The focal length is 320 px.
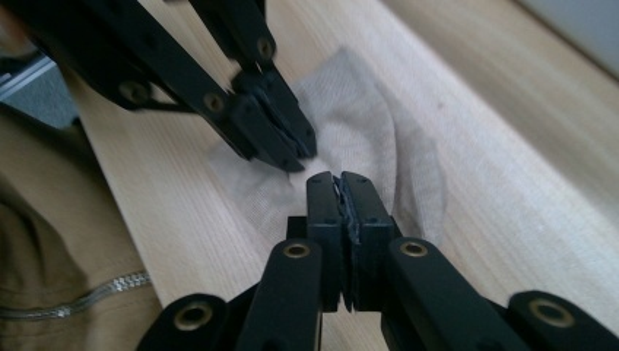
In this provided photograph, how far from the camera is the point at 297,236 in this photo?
7.5 centimetres

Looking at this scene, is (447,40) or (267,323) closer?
(267,323)

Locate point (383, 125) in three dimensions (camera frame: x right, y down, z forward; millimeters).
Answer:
(32, -22, 137)

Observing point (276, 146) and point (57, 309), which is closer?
point (276, 146)

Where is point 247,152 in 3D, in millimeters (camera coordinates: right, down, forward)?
(-24, -9, 126)

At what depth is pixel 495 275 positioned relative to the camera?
0.410 ft

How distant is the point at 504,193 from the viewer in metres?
0.13

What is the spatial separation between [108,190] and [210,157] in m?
0.07

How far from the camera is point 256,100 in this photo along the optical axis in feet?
0.39

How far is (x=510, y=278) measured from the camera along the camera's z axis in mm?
124

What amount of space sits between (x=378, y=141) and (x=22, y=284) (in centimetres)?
19.8

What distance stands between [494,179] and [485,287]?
0.04 m

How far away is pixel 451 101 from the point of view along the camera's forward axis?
0.15m

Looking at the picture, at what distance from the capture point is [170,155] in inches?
6.63

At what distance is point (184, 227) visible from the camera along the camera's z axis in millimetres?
156

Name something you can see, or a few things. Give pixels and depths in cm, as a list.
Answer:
- cloth (356, 116): 13.7 cm
- tan sleeve (66, 242): 17.1 cm

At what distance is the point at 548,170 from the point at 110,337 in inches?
8.38

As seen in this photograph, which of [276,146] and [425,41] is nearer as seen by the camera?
[276,146]
